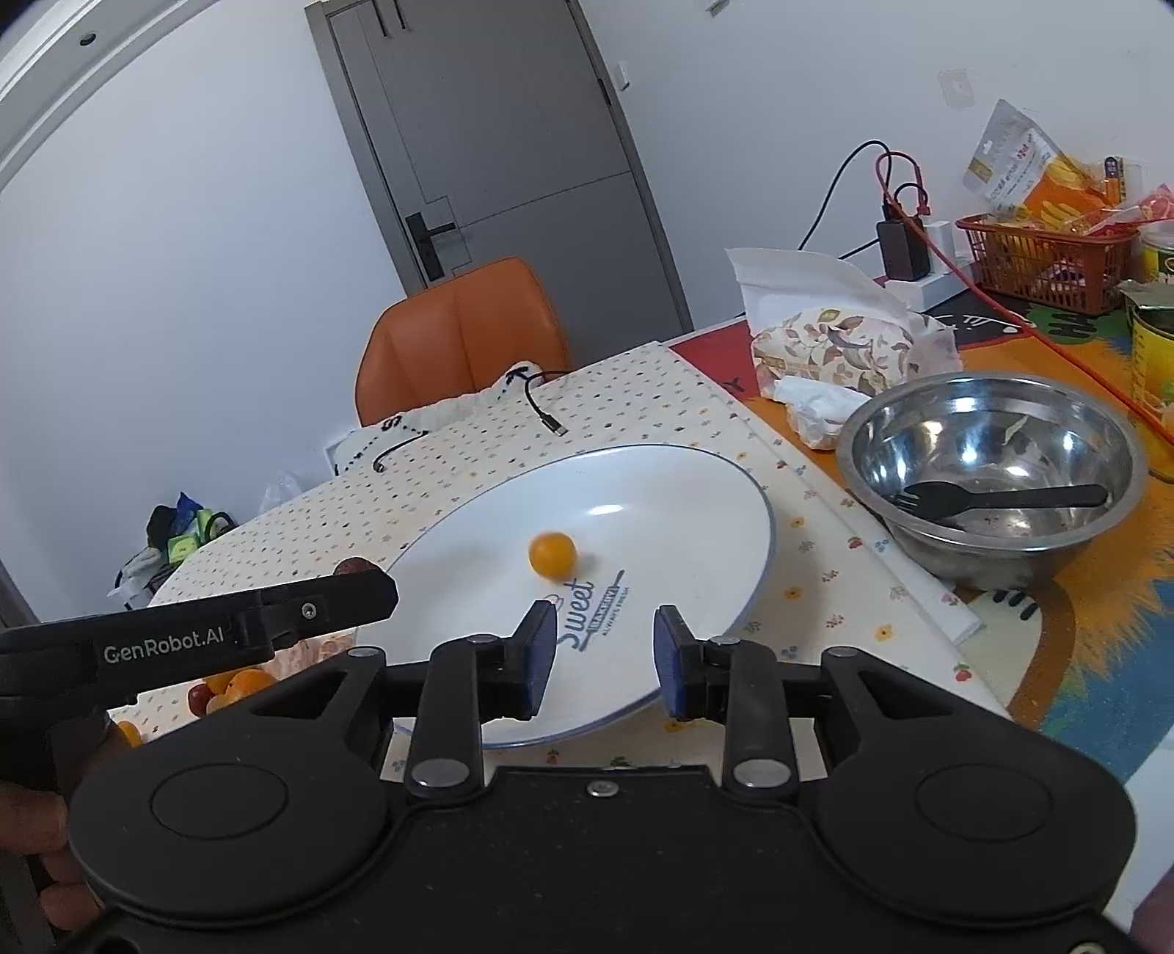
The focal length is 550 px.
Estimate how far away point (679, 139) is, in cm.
131.2
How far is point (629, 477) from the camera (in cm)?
31.7
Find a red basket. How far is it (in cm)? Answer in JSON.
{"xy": [1012, 269], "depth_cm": 44.2}
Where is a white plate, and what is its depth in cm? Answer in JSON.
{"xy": [662, 521], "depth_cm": 29.3}
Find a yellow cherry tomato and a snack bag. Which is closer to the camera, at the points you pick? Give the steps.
Yellow cherry tomato: pixel (552, 551), depth ≈ 28.5 cm
Snack bag: pixel (1021, 170), depth ≈ 40.6 cm
Compare the depths: 28.5 < 40.6
Answer: yellow cherry tomato
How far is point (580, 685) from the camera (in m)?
0.222
